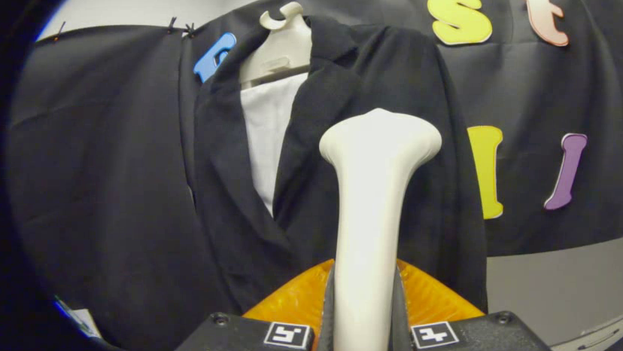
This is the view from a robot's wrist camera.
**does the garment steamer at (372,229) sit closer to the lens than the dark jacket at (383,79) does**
Yep.

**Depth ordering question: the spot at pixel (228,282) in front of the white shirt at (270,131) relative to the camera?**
Nope.

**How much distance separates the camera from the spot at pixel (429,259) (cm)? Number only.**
22.3

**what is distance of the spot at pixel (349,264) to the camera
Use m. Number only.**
0.112

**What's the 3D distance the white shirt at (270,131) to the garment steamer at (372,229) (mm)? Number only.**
215

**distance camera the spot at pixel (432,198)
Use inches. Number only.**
8.7

